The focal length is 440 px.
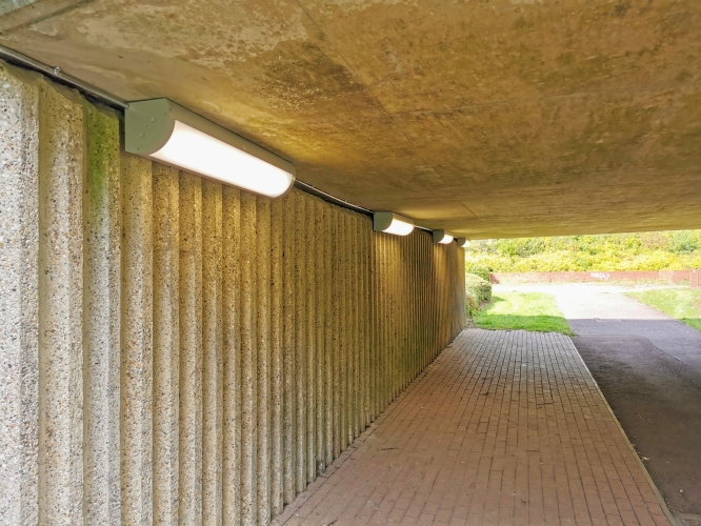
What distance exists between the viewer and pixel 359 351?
5.64m

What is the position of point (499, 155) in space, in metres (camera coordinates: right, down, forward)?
(1.11, -0.81, 3.28)

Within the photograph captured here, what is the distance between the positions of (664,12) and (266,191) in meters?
2.32

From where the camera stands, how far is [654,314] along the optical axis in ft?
63.4

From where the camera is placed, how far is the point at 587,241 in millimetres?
42062

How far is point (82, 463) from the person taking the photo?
193 centimetres

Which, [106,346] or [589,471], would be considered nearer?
[106,346]

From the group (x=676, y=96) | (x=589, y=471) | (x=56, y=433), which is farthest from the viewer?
(x=589, y=471)

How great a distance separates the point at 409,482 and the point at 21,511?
3.47 m

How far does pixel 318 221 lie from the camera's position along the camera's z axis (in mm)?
4578

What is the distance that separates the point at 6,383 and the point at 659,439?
669cm

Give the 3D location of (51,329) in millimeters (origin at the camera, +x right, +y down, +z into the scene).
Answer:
(-1254, 280, 1838)

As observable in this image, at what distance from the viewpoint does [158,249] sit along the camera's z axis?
2.46 m

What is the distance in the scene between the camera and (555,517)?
367 centimetres

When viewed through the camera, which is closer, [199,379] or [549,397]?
[199,379]

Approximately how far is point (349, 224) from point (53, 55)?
3.94 metres

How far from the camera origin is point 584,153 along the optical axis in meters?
3.24

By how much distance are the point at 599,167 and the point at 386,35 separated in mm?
2917

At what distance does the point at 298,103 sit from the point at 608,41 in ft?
4.48

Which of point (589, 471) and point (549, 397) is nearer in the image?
point (589, 471)

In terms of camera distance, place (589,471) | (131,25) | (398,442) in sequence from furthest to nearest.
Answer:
(398,442)
(589,471)
(131,25)

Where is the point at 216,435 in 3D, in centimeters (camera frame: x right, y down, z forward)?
(-89, 113, 289)

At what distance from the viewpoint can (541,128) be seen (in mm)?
2648
